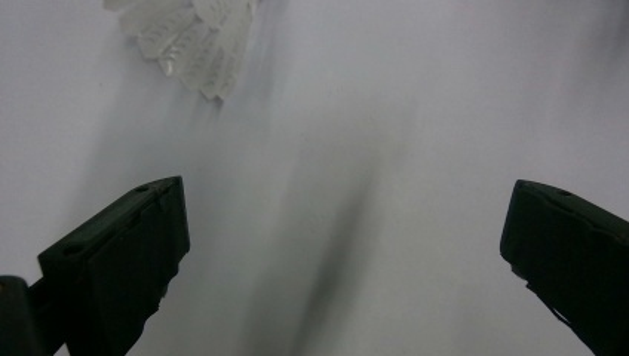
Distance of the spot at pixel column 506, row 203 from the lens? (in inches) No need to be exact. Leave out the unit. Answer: 6
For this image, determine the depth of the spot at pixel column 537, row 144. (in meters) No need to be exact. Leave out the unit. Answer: 0.17
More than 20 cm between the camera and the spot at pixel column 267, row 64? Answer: nope
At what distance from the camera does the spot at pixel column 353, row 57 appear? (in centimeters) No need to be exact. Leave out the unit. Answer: 16
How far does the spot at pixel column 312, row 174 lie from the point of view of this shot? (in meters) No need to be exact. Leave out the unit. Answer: 0.16
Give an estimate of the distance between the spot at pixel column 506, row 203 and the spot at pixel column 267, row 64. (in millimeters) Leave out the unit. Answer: 140
